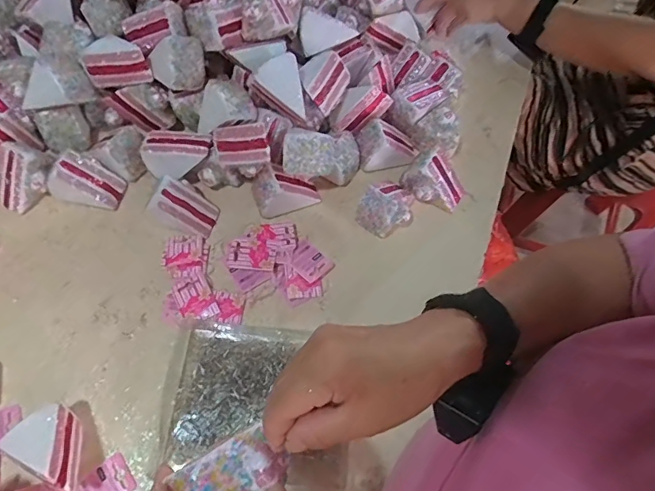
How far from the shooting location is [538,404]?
28.9 centimetres

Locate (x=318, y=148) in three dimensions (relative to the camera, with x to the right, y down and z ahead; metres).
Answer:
(-0.012, -0.131, 0.613)

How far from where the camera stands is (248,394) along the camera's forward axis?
0.551 metres

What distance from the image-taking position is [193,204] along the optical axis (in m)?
0.631

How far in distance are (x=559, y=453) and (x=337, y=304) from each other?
0.432 meters

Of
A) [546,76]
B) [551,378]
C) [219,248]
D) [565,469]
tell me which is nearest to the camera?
[565,469]

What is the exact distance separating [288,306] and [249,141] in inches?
8.69

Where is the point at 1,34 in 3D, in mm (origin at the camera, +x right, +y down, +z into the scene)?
(-484, -314, 675)

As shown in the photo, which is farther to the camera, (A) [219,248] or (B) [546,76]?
(B) [546,76]

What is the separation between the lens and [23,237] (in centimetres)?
63.6

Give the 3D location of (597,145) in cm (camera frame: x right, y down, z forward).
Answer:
(67.5, -25.0, 113.3)

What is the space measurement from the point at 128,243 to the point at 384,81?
461 mm

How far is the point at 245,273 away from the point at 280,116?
0.239 meters

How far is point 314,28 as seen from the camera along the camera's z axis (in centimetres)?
71.4

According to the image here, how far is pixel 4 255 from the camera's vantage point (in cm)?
62.4

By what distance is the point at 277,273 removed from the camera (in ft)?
2.031

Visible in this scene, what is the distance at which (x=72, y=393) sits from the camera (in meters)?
0.547

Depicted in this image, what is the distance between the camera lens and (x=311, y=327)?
59.7 cm

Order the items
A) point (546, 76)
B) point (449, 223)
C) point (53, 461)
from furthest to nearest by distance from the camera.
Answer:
point (546, 76), point (449, 223), point (53, 461)

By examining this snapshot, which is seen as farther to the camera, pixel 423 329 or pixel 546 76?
pixel 546 76

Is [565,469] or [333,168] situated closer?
[565,469]

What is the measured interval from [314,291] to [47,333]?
13.59 inches

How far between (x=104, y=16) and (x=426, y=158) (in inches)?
20.93
